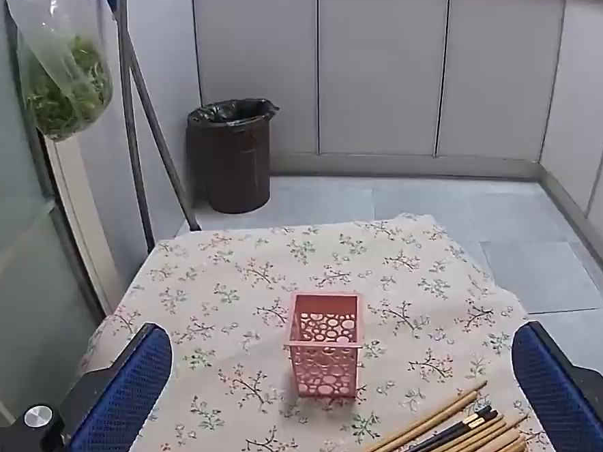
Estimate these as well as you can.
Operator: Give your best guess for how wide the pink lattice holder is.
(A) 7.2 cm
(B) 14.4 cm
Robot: (A) 7.2 cm
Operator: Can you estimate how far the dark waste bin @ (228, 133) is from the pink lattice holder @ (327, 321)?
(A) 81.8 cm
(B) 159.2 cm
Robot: (A) 81.8 cm
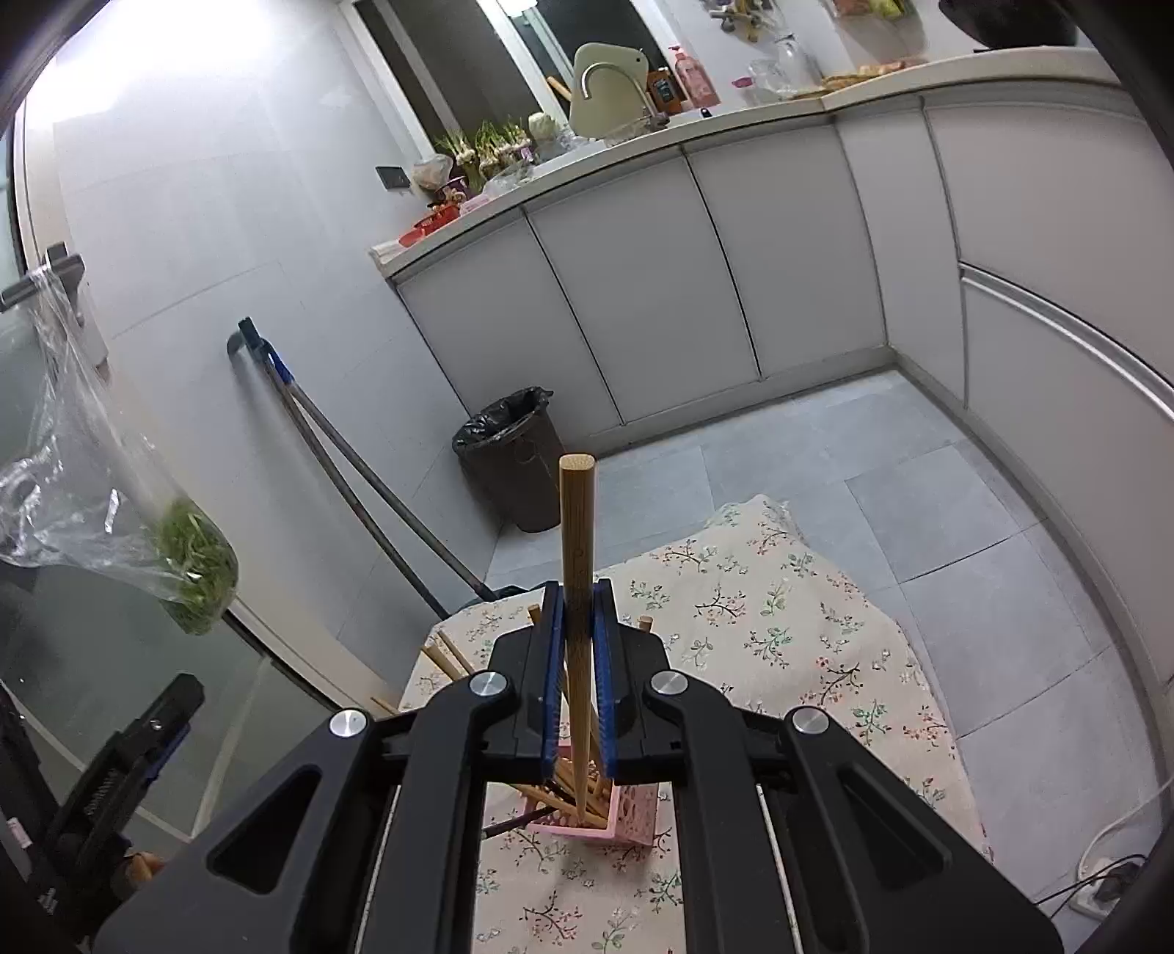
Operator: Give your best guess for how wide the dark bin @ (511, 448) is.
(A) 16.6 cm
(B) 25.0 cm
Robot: (B) 25.0 cm
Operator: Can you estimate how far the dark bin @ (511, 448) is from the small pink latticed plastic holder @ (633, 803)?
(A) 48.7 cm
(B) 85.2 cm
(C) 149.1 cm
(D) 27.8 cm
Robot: (B) 85.2 cm
